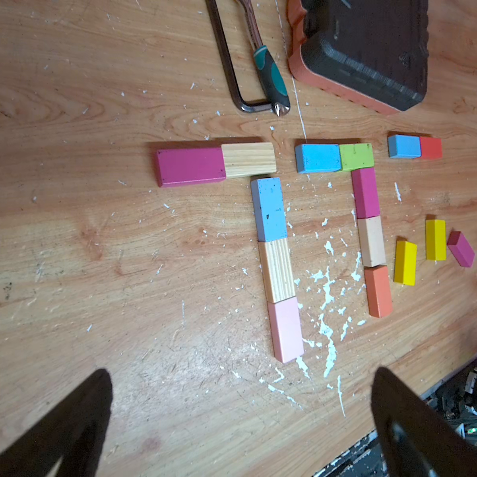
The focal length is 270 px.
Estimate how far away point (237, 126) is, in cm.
27.5
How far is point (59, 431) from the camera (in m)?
0.070
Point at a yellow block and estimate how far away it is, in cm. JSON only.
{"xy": [405, 247], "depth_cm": 38.0}
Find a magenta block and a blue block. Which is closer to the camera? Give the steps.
Magenta block: pixel (185, 166), depth: about 23.4 cm
Blue block: pixel (265, 187), depth: about 27.2 cm
Comparison: 23.4 < 27.2
Closer: magenta block
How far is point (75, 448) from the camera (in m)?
0.079
